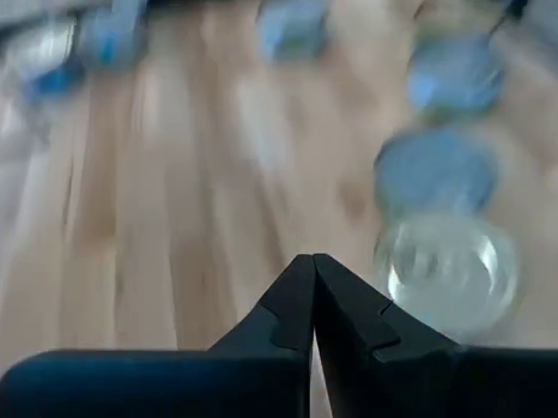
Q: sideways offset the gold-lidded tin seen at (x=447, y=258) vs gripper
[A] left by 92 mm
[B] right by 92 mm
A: B
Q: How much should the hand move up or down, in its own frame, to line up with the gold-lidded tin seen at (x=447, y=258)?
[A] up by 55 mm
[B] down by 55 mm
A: B
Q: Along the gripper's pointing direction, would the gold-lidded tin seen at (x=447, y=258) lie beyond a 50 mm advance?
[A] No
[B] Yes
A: B
